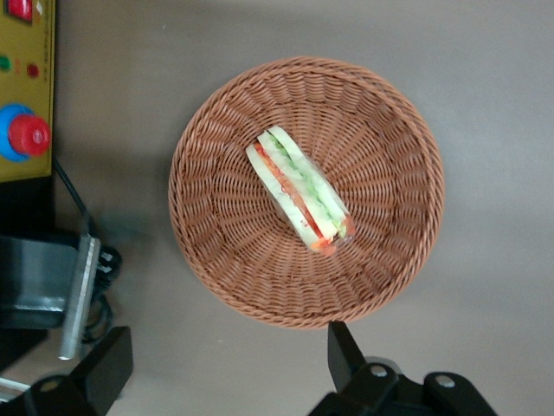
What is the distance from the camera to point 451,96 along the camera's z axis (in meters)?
0.380

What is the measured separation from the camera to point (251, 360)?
0.465m

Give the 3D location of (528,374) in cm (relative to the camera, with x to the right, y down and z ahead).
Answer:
(33.2, 21.6, 44.6)

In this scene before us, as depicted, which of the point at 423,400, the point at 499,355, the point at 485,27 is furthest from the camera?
the point at 499,355

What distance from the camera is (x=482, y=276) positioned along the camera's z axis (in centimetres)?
42.2

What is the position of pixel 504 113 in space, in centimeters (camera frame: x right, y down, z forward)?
(25.7, -11.3, 38.1)

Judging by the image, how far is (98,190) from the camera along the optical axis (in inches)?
16.76

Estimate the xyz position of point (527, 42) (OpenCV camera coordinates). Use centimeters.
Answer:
(27.0, -18.6, 36.5)

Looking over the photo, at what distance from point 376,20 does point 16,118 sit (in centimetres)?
38.9

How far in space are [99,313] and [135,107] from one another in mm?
278

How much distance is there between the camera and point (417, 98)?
15.06 inches

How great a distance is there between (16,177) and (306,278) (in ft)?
1.127

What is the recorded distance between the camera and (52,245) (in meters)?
0.372

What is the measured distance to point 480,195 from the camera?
40.1 cm

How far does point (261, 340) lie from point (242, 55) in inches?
14.23

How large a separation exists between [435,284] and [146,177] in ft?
1.281

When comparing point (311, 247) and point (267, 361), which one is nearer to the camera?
point (311, 247)

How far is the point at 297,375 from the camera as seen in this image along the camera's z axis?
0.466 m

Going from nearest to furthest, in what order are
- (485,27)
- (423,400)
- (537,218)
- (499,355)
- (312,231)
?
(423,400), (312,231), (485,27), (537,218), (499,355)

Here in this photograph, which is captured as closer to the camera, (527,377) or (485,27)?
(485,27)

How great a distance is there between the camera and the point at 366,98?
13.65 inches

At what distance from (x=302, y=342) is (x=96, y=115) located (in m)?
0.392

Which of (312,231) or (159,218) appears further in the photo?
(159,218)
